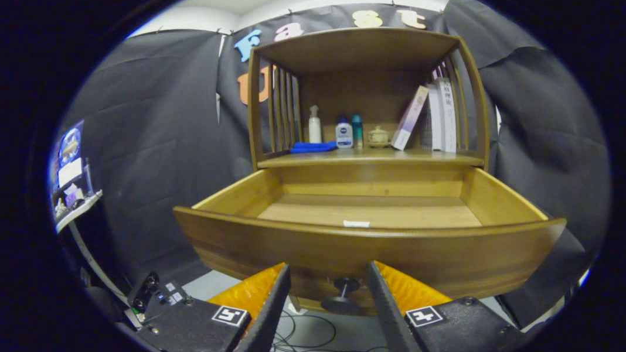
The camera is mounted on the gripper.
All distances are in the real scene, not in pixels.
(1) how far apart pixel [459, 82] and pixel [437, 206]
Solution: ~406 millimetres
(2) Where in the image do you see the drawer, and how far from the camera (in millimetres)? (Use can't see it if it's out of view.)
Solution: [363, 253], 137 millimetres
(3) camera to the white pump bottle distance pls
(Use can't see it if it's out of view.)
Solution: ~685 millimetres
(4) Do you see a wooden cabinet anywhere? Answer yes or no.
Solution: yes
